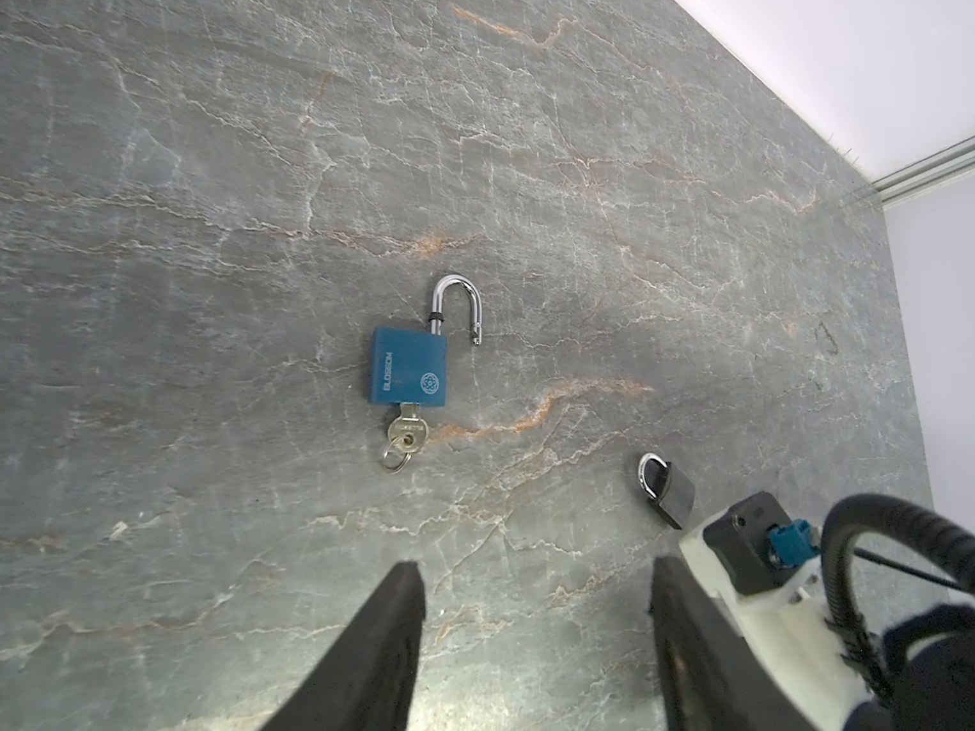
If the photo were rotated 180 degrees, which side of the silver shackle would the dark padlock at <669, 489> be on, left or right?
A: left
B: right
Answer: A
To drag the dark padlock at <669, 489> toward the middle of the image, which side of it do you hold, right or left?
A: right
B: left
Answer: B
If the silver shackle were moved to the opposite side of the gripper, would it then be to the right of the gripper from the camera's view?
A: no
B: yes
Answer: B
